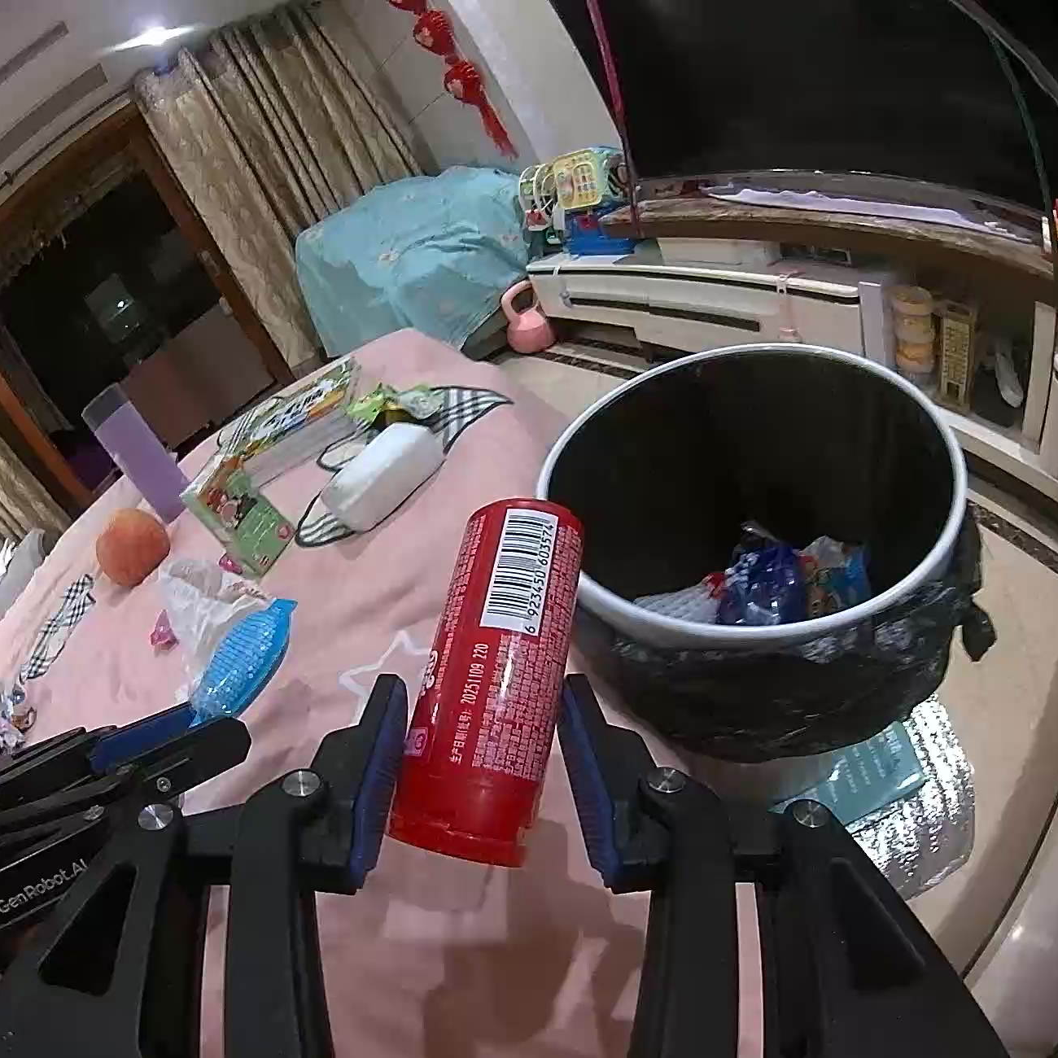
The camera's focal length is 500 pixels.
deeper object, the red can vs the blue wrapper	the blue wrapper
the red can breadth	3.0 cm
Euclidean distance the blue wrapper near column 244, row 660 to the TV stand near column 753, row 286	110.4 cm
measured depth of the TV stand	81.4 cm
